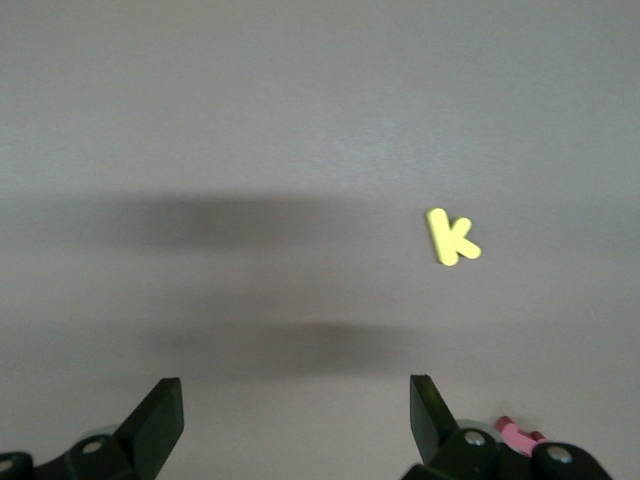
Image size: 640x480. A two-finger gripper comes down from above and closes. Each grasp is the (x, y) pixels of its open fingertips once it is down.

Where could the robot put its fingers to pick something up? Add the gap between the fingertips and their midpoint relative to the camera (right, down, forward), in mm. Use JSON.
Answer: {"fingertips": [[413, 243], [486, 221]], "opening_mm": 43, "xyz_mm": [73, -5, 220]}

